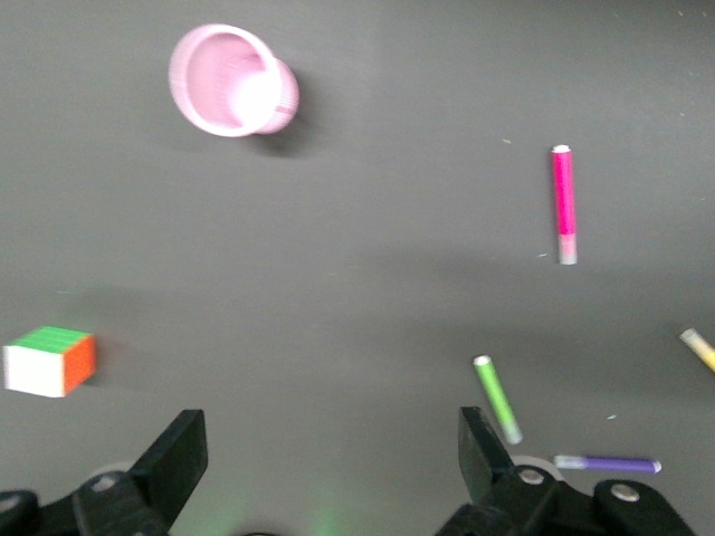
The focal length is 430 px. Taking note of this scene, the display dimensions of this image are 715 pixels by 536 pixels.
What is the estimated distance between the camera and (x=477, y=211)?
0.49 meters

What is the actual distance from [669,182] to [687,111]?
0.240 ft

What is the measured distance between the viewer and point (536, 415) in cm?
55.9

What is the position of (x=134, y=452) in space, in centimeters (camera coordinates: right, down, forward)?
(-32.0, 25.5, 60.8)

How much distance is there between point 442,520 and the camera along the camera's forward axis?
0.62m

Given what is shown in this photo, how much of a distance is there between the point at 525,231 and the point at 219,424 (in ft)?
1.53

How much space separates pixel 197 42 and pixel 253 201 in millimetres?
175

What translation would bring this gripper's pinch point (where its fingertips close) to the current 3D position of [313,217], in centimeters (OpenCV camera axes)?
(-4.4, -12.6, 33.4)

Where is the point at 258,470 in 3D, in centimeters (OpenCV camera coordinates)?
(-14.4, 27.9, 60.7)

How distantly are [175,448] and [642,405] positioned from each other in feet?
1.97

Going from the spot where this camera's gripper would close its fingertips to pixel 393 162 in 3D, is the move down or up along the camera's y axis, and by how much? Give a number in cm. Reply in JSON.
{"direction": "up", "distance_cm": 18.4}

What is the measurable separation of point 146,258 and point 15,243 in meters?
0.17

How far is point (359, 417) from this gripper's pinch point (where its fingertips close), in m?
0.43

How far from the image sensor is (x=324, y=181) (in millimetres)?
486

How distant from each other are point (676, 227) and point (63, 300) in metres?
0.74

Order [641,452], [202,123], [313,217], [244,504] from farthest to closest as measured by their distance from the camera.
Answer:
[244,504] → [641,452] → [313,217] → [202,123]

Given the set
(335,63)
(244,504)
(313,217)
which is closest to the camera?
(335,63)

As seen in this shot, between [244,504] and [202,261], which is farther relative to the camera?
[244,504]

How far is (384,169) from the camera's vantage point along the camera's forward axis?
1.574 ft

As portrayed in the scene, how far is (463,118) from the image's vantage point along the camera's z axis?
46.1 cm

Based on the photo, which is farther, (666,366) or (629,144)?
(666,366)

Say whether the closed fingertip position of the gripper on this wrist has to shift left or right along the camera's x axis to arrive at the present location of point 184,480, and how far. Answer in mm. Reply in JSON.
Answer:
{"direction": "left", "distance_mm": 44}

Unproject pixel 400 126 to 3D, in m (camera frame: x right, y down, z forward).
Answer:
(0.043, -0.158, 0.466)

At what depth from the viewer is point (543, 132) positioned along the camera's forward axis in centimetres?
46.1

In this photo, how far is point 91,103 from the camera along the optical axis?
474 millimetres

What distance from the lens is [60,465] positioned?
2.035ft
